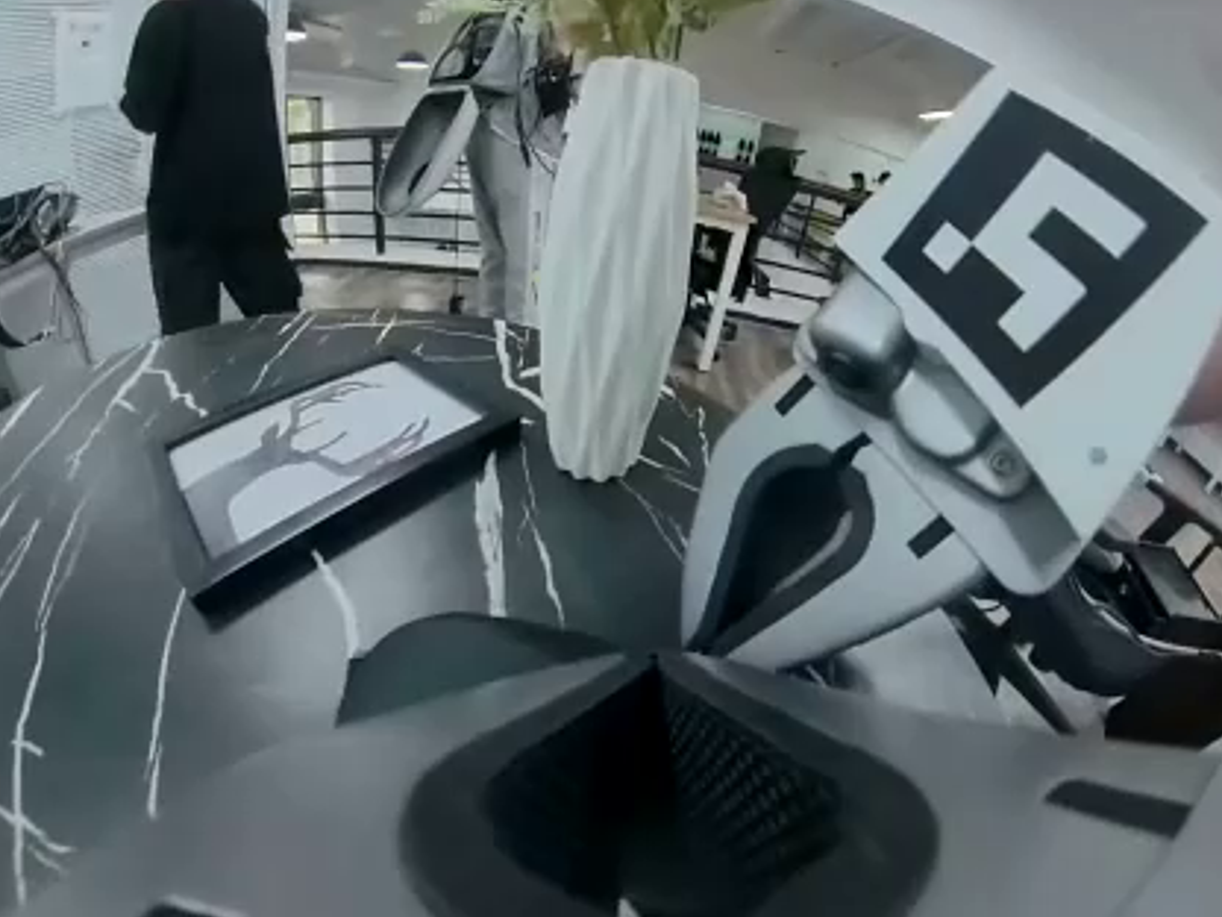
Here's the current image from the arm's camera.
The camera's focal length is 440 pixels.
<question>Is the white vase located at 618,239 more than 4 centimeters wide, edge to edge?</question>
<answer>yep</answer>
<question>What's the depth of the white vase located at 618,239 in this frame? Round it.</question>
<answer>approximately 18 centimeters</answer>
